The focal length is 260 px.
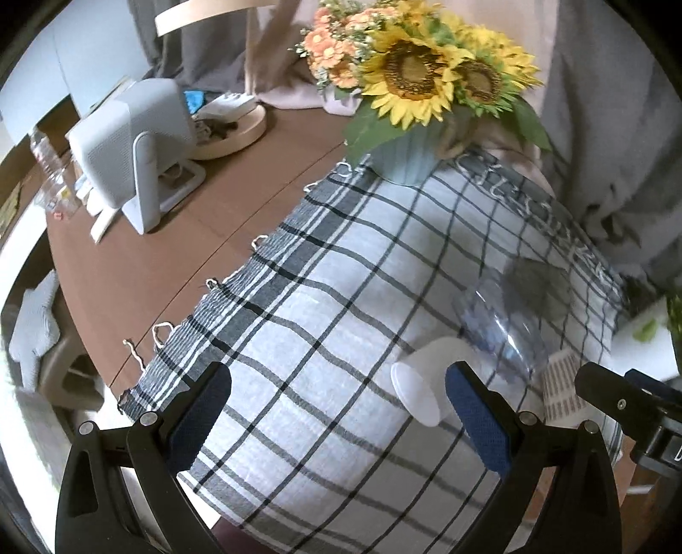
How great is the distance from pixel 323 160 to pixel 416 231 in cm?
18.9

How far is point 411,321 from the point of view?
0.273m

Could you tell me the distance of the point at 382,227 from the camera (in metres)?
0.324

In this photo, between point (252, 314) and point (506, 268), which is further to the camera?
point (506, 268)

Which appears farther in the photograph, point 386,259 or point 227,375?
point 386,259

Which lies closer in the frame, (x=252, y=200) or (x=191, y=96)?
(x=252, y=200)

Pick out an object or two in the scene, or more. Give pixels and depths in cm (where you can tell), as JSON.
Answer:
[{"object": "clear bluish cup", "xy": [499, 324]}, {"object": "stand", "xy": [137, 149], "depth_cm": 19.9}, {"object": "round tray", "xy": [230, 128], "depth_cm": 36.1}, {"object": "patterned paper cup", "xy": [563, 384]}, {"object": "white cup", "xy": [422, 384], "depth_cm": 18.9}]

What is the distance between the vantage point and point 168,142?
0.237 meters

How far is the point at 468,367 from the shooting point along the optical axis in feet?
0.318

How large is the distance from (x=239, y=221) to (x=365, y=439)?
297 millimetres

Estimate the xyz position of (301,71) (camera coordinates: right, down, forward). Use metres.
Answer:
(-0.080, -0.481, 0.427)

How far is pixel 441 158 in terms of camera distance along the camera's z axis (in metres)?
0.296

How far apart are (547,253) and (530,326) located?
0.155 m

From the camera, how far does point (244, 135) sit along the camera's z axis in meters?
0.365

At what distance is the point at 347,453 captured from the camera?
0.213 meters

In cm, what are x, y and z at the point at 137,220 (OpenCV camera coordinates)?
(-28.7, -9.9, 28.5)

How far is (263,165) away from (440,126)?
0.884ft

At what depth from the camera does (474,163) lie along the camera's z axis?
0.368 meters
